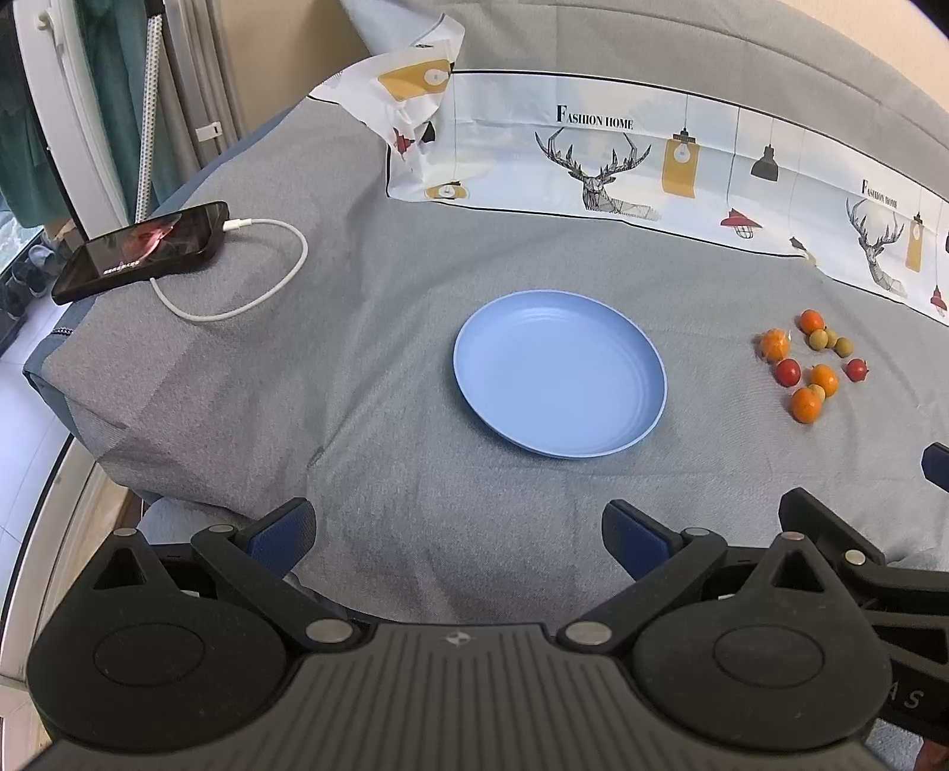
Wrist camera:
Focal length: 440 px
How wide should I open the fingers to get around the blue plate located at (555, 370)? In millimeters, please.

197 mm

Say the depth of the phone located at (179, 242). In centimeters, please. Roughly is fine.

26 cm

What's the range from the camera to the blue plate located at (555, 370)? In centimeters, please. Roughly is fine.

40 cm

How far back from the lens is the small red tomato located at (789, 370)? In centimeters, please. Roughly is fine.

39 cm

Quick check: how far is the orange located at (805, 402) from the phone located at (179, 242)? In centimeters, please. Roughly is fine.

59 cm

